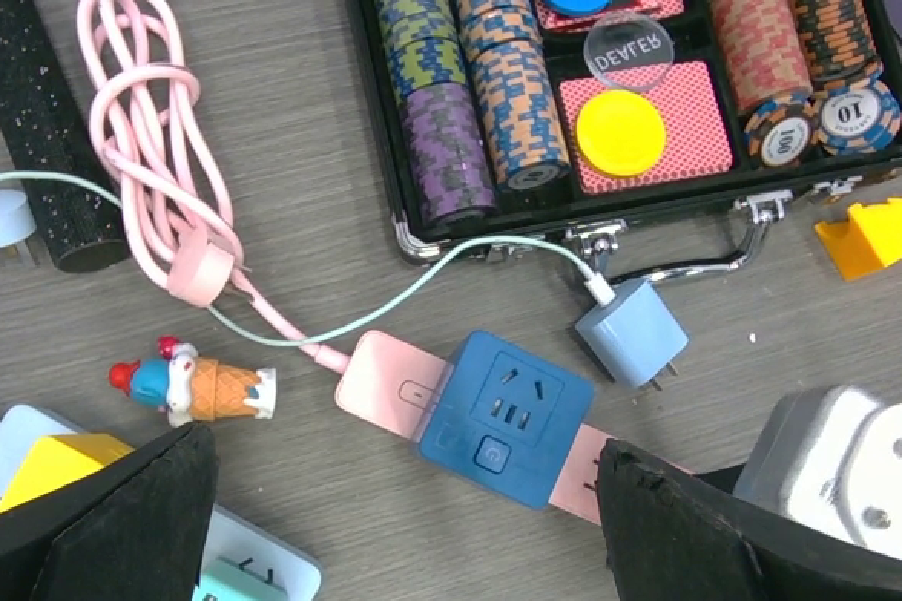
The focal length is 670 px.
In this image, is the blue cube socket seen at [505, 417] narrower than 10 centimetres? -> Yes
What's the depth to the blue cube socket seen at [505, 417], in centimetres? -> 27.8 centimetres
Can you measure the blue cube socket seen at [505, 417] to the pink power strip seen at [391, 376], in centimetres? -> 7.7 centimetres
